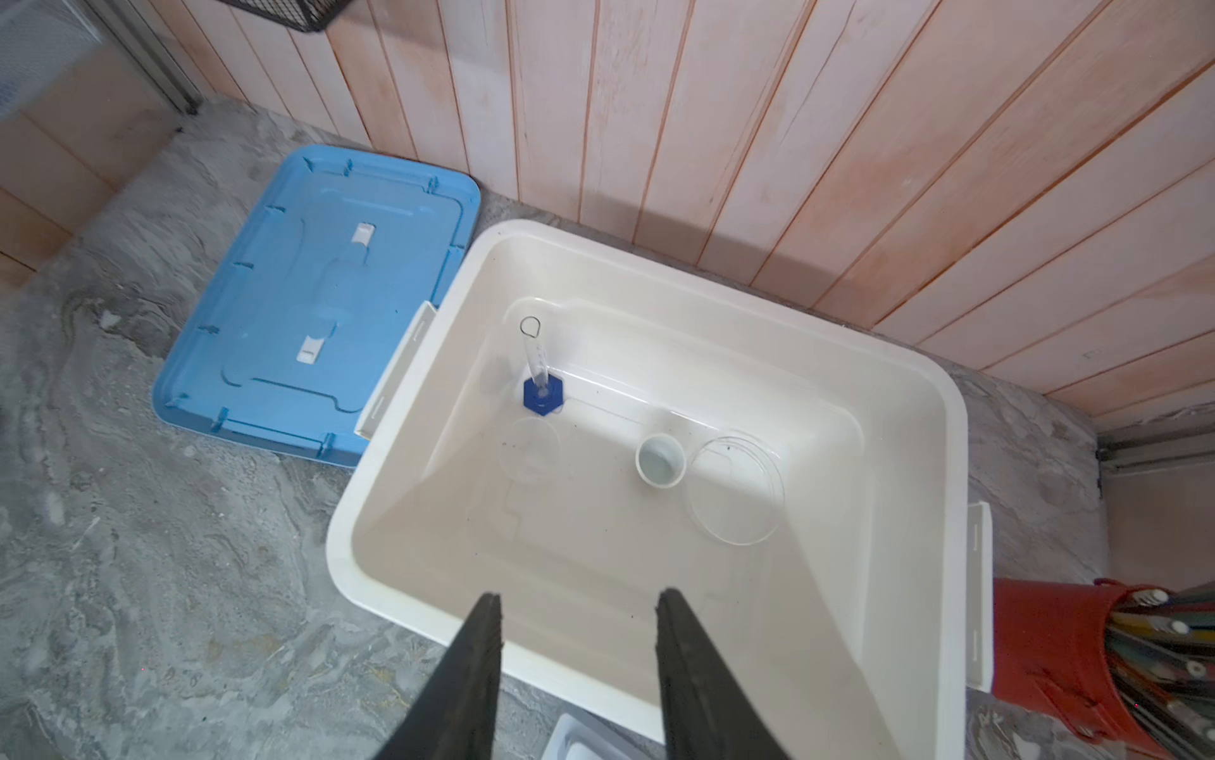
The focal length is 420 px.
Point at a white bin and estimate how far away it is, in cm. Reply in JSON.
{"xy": [833, 608], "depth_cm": 26.8}
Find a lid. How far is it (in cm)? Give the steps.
Pixel: (352, 241)
Endpoints: (245, 442), (393, 157)
Apparent size = √((393 - 245)² + (442 - 157)²) = 321 px
Actual size ≈ 33.6 cm
Distance from the camera = focal length · actual size / apparent size = 420 · 33.6 / 321 = 44.0 cm
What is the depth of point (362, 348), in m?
0.437
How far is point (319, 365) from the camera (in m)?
0.430
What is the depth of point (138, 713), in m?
0.332
